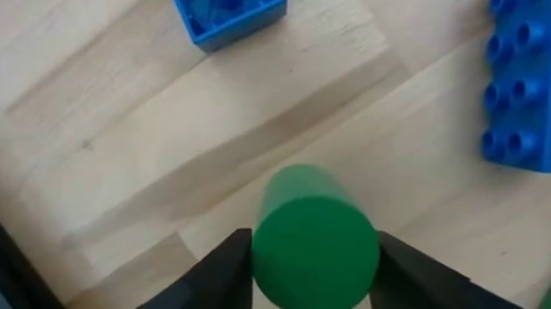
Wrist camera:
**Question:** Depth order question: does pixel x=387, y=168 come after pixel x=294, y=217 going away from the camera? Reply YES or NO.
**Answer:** YES

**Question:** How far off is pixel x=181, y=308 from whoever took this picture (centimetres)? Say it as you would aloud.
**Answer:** Six centimetres

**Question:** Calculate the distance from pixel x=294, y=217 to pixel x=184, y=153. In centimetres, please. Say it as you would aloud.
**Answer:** Eight centimetres

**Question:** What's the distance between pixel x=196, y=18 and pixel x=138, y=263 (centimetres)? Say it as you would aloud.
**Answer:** Ten centimetres

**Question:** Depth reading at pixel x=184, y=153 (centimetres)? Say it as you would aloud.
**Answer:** Fifteen centimetres

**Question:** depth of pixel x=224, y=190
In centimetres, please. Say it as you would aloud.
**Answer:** Fifteen centimetres

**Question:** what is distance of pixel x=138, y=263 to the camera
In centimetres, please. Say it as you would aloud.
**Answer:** Fifteen centimetres

